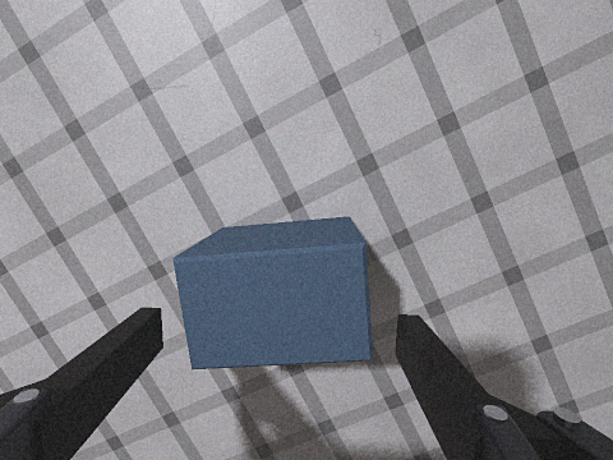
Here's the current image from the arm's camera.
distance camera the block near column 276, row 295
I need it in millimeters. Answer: 106
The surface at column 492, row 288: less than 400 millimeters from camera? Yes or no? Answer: Yes.
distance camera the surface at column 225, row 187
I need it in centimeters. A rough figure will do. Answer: 16
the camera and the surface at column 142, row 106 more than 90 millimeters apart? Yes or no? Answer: Yes.
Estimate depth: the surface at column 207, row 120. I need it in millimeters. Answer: 154
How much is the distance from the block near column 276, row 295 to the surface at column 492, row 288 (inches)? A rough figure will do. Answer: 5
